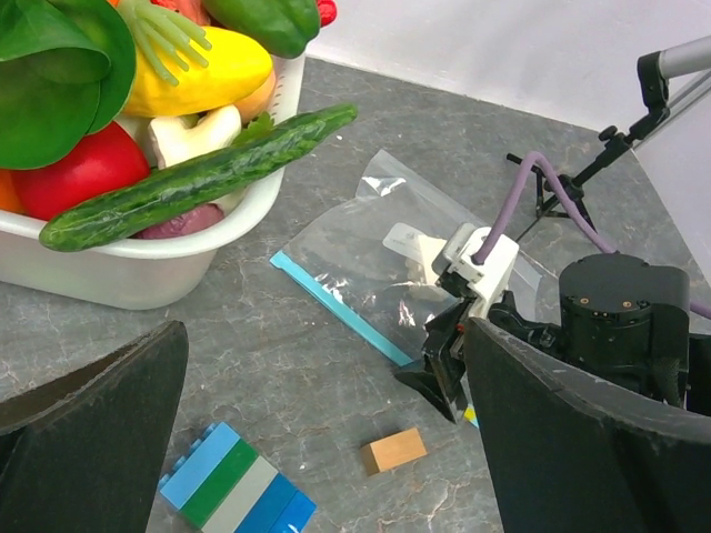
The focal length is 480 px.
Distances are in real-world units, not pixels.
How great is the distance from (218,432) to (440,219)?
0.368m

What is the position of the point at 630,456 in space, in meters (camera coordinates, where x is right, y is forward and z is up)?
(0.038, 0.068, -0.027)

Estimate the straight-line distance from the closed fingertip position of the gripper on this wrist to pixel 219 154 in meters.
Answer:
0.195

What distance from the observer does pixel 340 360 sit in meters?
0.461

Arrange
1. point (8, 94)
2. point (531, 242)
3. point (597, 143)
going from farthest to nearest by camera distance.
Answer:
point (597, 143), point (531, 242), point (8, 94)

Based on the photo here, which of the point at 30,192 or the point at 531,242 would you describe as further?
the point at 531,242

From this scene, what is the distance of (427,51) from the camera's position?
73.6cm

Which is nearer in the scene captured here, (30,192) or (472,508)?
(30,192)

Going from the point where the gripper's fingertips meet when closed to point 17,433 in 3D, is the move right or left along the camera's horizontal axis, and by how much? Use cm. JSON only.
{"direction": "left", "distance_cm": 3.8}

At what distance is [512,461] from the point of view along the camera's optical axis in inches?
4.36

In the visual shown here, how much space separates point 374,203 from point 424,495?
12.43 inches

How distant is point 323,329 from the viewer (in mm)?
469

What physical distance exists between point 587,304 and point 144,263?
27.9cm

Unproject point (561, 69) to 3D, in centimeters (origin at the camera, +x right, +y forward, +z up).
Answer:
(33.9, 80.9, 32.6)

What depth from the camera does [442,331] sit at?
0.380 meters

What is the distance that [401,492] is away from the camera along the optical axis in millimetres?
421

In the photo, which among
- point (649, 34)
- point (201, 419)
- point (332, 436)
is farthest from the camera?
point (649, 34)

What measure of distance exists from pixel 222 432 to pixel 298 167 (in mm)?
320

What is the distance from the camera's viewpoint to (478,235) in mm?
354

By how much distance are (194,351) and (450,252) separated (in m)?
0.229

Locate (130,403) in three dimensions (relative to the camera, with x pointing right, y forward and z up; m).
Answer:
(-0.049, 0.102, -0.030)

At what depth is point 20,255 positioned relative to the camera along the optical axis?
31.3cm

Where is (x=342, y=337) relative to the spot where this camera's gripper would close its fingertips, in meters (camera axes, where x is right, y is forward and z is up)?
(-0.003, 0.325, -0.050)

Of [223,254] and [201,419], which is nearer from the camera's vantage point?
[201,419]

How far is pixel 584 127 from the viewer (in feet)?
2.990

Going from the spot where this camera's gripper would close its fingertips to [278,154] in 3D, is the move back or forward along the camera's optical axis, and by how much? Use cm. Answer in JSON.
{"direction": "forward", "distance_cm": 17.6}

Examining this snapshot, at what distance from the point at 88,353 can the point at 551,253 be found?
58.0 centimetres
